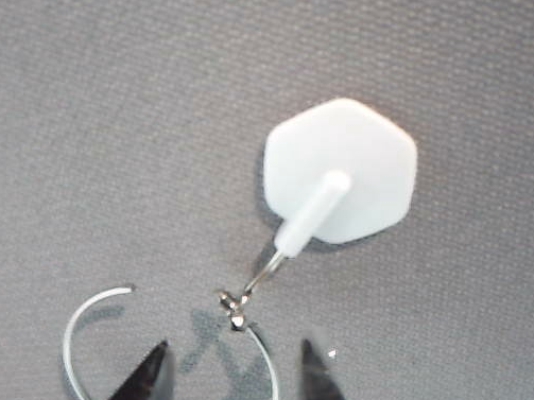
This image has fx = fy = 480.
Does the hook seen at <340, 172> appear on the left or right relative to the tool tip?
right
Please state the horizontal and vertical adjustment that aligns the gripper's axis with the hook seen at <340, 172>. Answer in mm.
right 20 and up 29
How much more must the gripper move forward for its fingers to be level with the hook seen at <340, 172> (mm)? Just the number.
18
